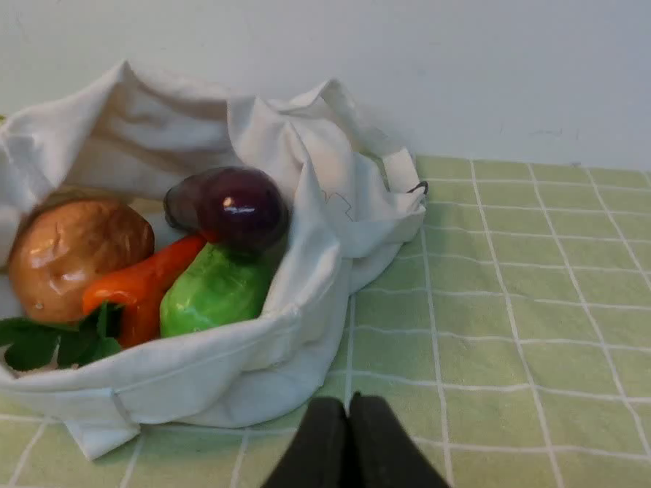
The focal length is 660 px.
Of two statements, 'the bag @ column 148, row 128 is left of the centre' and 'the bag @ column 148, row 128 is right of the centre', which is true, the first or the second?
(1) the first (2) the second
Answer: (1)
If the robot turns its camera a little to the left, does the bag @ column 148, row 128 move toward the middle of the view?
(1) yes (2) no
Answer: (1)
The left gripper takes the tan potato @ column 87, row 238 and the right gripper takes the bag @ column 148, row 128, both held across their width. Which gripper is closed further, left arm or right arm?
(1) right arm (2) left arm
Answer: (2)
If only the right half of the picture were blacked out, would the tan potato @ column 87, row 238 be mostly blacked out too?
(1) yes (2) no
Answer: (2)
